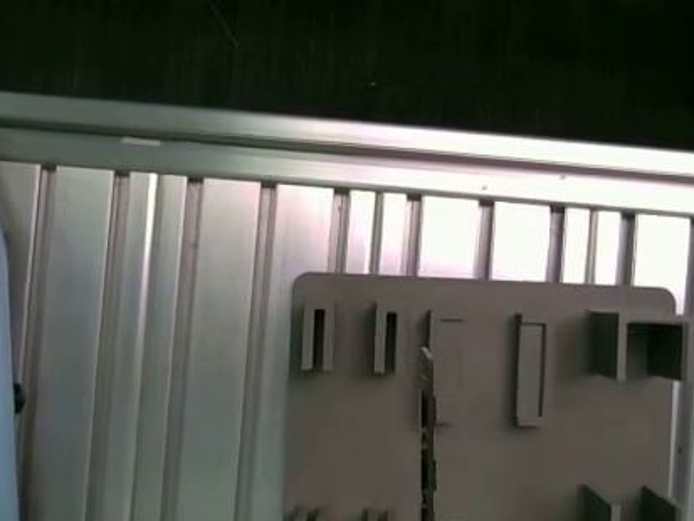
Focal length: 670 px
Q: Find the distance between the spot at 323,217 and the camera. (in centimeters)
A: ~36.0 cm
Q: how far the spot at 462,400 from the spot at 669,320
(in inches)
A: ~4.4 in
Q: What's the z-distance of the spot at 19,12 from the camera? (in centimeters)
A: ~120.9 cm
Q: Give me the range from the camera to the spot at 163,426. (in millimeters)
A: ~356 mm
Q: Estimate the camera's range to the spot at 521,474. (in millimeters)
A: ~345 mm
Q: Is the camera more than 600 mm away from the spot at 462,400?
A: no
